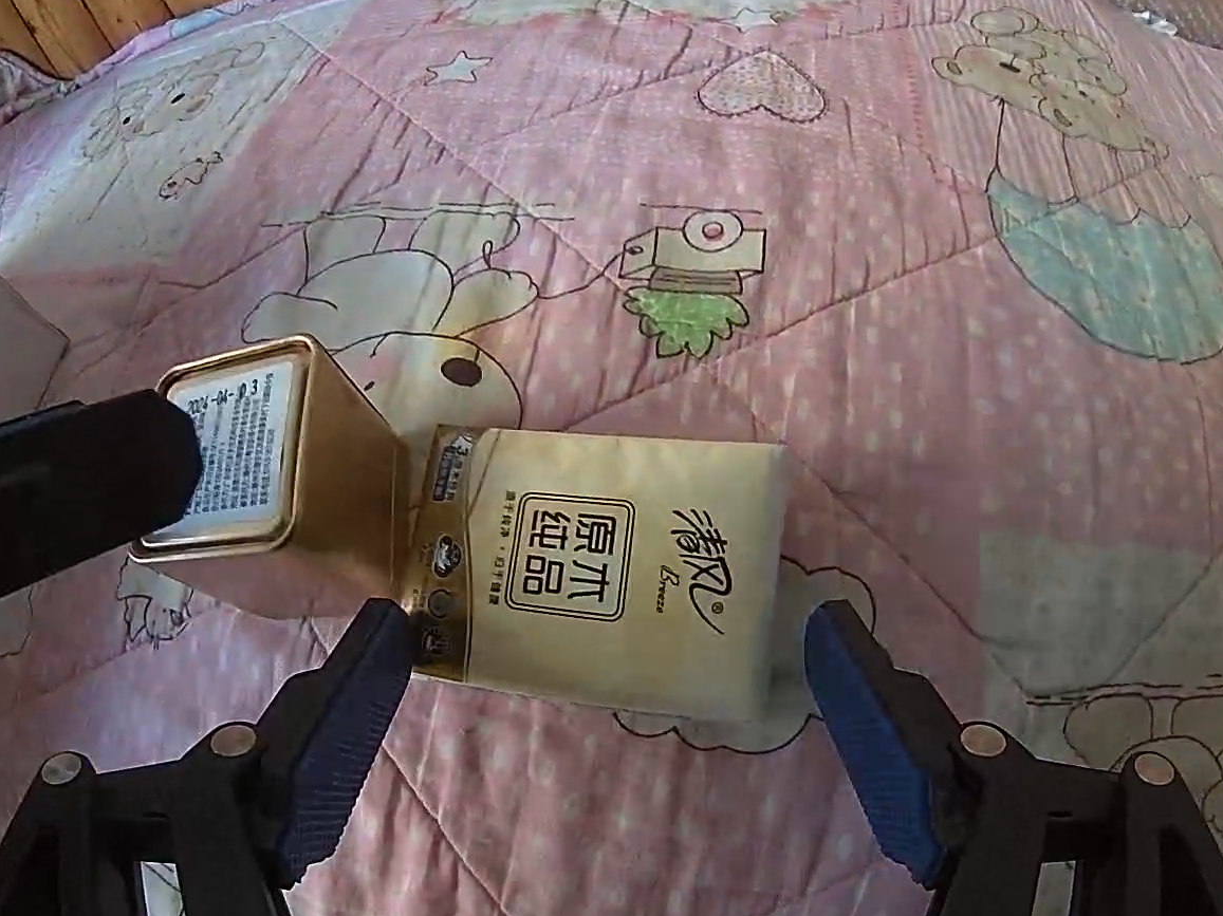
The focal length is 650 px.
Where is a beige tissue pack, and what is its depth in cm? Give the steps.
Pixel: (610, 571)
Opposite edges: (409, 550), (774, 585)
Span in the image = √((774 - 409)² + (585 - 550)²) = 367 px
True span ≈ 7.1 cm
Depth = focal length · true span / span in the image = 650 · 7.1 / 367 = 12.6 cm
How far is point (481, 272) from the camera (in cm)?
18.7
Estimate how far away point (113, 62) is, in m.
0.369
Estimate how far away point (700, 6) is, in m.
0.248
